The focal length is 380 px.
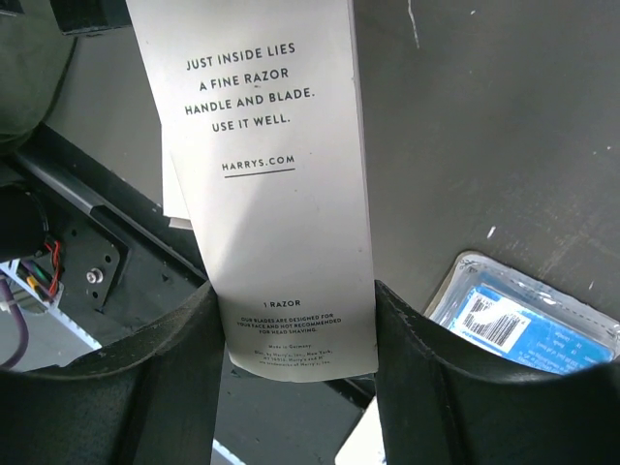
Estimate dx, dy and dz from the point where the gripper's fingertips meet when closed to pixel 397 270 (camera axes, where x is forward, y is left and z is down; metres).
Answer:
(0.101, -0.061, 0.003)

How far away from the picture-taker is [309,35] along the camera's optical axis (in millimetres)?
90

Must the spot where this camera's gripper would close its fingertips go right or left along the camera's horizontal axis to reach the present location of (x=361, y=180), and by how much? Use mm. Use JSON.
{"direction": "right", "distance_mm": 18}

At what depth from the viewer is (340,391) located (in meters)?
0.285

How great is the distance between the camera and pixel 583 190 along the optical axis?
0.673 ft

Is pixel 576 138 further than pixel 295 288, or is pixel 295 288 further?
pixel 576 138

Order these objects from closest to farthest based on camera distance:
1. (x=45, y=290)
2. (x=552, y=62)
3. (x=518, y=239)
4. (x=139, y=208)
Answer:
(x=552, y=62) → (x=518, y=239) → (x=139, y=208) → (x=45, y=290)

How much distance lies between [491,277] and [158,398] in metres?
0.205

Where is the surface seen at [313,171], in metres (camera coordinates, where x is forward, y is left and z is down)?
(0.101, -0.001, -0.017)

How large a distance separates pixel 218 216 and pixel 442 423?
75 millimetres

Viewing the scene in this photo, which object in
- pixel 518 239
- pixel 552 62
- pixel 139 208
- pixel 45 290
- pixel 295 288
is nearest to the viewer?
pixel 295 288

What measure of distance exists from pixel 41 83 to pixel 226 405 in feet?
0.981

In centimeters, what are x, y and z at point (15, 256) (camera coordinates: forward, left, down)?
(31.1, 24.4, 1.7)

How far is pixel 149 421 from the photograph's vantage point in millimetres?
68

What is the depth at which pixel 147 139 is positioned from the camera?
0.948 ft

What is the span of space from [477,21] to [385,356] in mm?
189

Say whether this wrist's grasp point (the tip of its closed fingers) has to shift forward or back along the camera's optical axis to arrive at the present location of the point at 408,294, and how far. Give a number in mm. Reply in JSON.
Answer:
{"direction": "forward", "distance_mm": 102}

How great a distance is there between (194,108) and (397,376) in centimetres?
8.8

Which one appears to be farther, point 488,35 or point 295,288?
point 488,35

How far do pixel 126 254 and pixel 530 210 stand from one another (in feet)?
0.986

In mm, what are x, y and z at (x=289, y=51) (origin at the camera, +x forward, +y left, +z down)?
(91, 5, -44)

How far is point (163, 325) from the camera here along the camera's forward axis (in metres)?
0.097

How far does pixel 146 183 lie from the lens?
0.982 ft

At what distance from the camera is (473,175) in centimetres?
22.2

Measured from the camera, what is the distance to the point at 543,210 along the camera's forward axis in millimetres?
214

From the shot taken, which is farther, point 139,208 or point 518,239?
point 139,208

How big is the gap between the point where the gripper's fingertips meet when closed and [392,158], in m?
0.122
